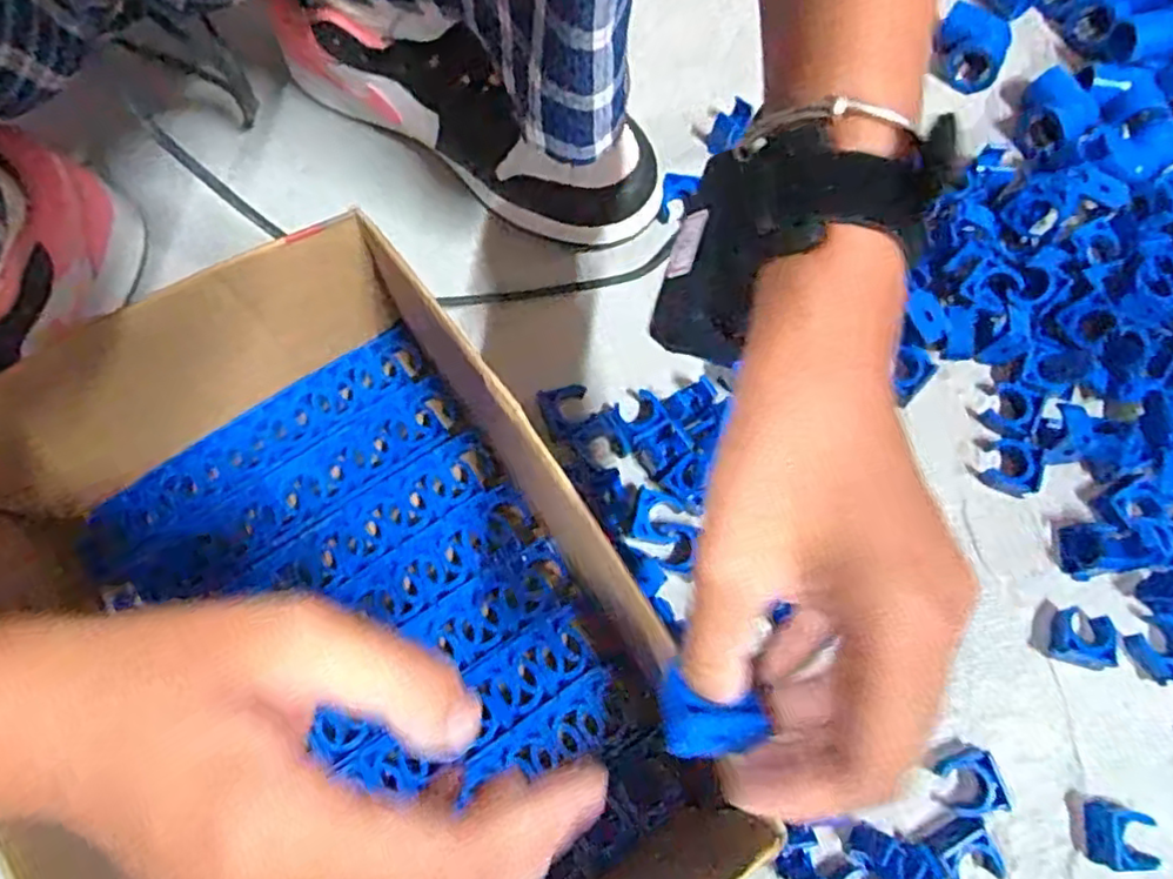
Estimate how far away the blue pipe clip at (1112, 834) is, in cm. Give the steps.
Endpoints: (1082, 825), (1156, 825)
Real span ≈ 3.6 cm
Span in the image = 1156 - 1082 = 74 px
Focal length ≈ 750 px
Distance from the camera = focal length × real span / span in the image = 750 × 3.6 / 74 = 36.5 cm
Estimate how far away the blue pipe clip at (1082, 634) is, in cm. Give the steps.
Endpoints: (1047, 643), (1117, 643)
Real span ≈ 3.5 cm
Span in the image = 1117 - 1047 = 70 px
Distance from the camera = focal length × real span / span in the image = 750 × 3.5 / 70 = 37.5 cm
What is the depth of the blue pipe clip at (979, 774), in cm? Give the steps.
Endpoints: (963, 745), (988, 814)
Real span ≈ 3.5 cm
Span in the image = √((988 - 963)² + (814 - 745)²) = 73 px
Distance from the camera = focal length × real span / span in the image = 750 × 3.5 / 73 = 36.0 cm
